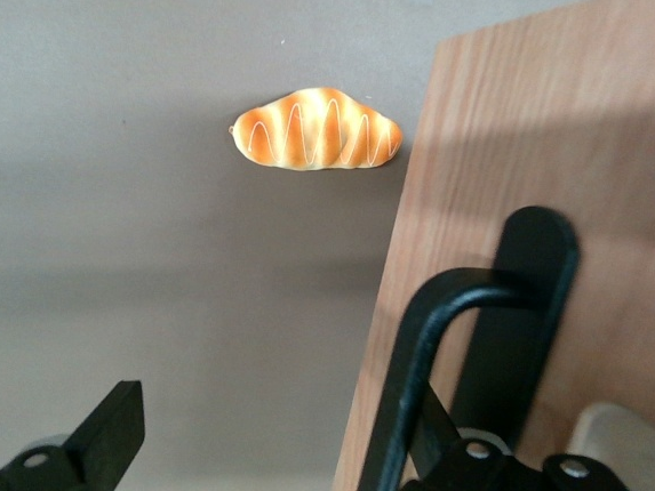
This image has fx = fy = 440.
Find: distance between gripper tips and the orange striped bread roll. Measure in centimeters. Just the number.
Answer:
20.7
